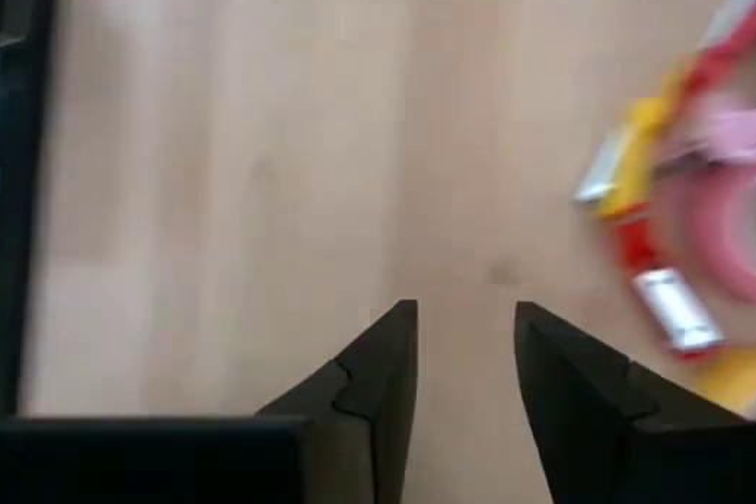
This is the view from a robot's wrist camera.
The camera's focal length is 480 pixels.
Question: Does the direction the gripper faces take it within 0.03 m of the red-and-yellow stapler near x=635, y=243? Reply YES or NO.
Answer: NO

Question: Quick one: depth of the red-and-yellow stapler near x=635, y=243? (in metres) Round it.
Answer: 0.19

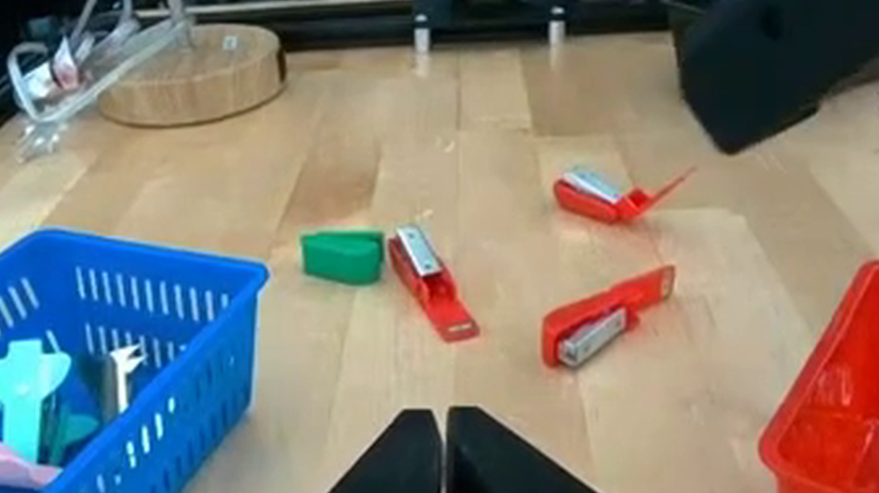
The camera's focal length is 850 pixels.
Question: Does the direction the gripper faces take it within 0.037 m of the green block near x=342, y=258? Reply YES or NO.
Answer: NO

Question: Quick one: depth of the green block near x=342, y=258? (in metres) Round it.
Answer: 0.40

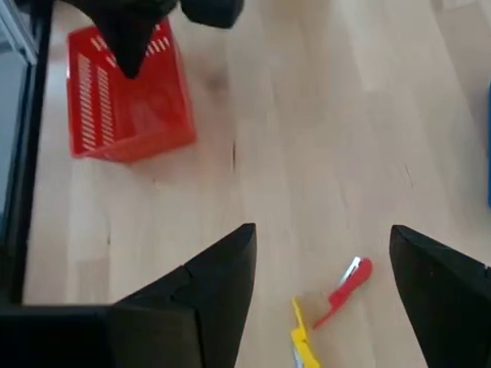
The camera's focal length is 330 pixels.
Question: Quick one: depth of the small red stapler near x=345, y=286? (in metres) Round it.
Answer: 0.28

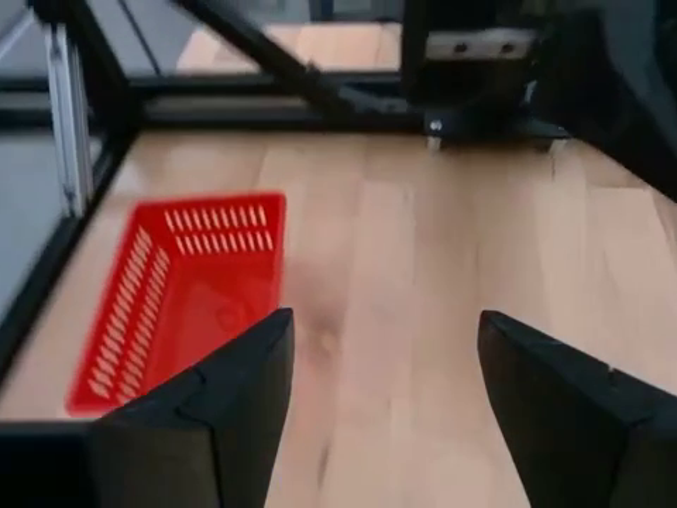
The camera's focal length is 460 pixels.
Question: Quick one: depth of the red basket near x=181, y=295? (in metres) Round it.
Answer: 0.35

